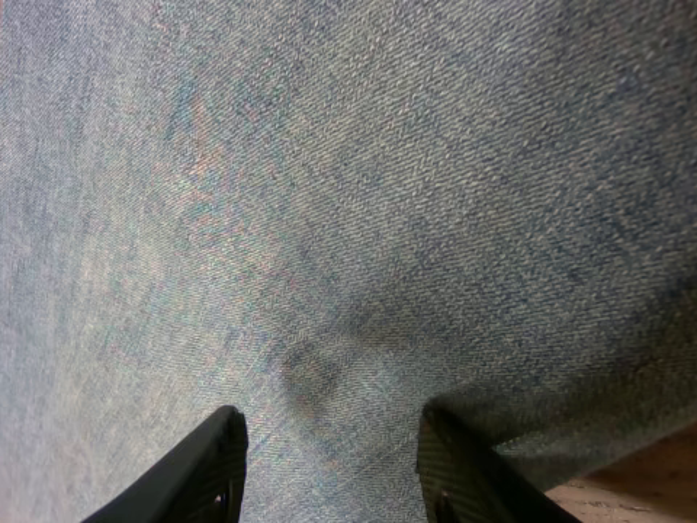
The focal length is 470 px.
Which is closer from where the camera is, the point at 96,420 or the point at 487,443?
the point at 487,443

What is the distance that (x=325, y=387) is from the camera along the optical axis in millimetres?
112

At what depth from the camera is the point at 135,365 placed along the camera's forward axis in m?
0.165

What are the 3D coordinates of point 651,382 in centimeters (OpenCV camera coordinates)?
(4.4, 1.8, 7.0)

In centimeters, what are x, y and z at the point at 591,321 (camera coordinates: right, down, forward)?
(3.6, 0.9, 7.1)

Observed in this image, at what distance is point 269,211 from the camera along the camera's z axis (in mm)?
102

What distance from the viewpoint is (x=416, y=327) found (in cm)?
9.0

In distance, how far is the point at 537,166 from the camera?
69mm

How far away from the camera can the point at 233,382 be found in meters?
0.133

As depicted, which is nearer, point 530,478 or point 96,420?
point 530,478

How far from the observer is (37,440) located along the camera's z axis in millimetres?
266

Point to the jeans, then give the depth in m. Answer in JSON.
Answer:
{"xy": [381, 191], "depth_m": 0.085}

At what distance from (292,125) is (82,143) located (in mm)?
82

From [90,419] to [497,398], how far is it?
19.3 centimetres

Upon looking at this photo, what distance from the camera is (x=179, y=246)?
12.5 centimetres

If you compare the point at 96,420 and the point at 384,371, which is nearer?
the point at 384,371

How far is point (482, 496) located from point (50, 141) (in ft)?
0.510

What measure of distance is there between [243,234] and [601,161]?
0.074m
